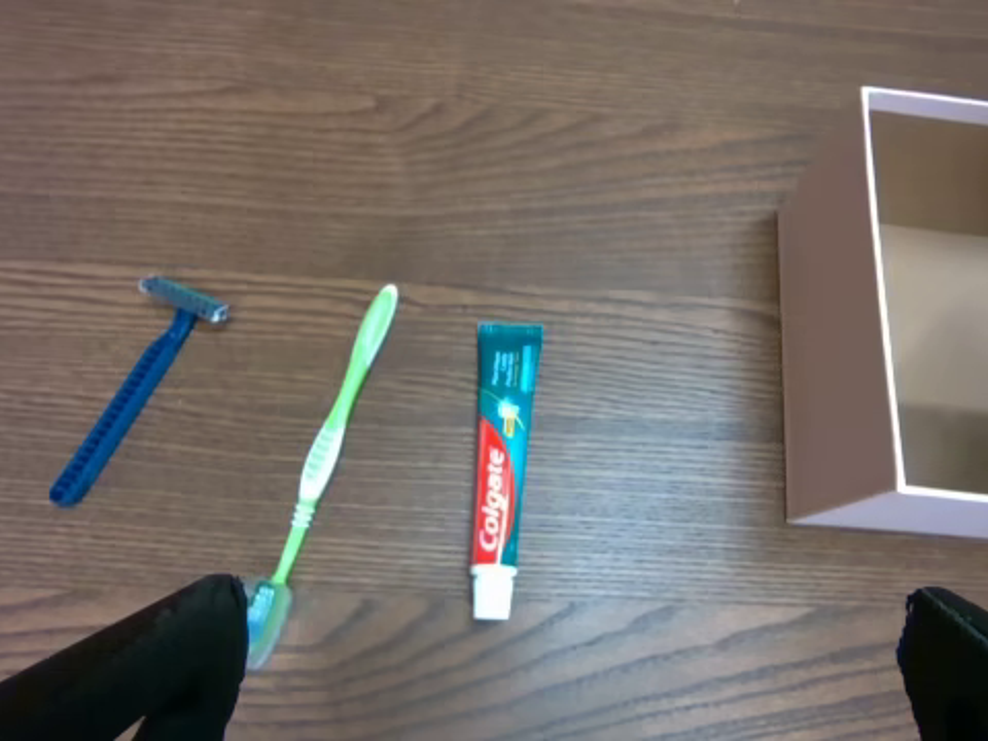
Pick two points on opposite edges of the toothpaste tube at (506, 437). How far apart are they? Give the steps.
Physical span: about 14.2 cm
Endpoints: (502, 619), (510, 327)
Span in pixels = sqrt((510 - 502)^2 + (619 - 327)^2) = 292 px
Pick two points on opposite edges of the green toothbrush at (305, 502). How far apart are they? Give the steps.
Physical span: about 18.5 cm
Endpoints: (247, 667), (381, 291)
Span in pixels = sqrt((381 - 247)^2 + (667 - 291)^2) = 399 px
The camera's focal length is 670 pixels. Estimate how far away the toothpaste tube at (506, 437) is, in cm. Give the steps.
Depth = focal length * physical span / span in pixels = 670 * 14.2 / 292 = 32.6 cm
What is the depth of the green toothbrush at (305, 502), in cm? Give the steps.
Depth = focal length * physical span / span in pixels = 670 * 18.5 / 399 = 31.1 cm
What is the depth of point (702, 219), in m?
0.39
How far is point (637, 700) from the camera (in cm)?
30.0
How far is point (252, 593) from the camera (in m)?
0.30
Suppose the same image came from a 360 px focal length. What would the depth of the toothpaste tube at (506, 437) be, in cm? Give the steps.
Depth = focal length * physical span / span in pixels = 360 * 14.2 / 292 = 17.5 cm
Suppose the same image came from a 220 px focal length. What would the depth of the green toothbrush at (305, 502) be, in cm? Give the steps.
Depth = focal length * physical span / span in pixels = 220 * 18.5 / 399 = 10.2 cm
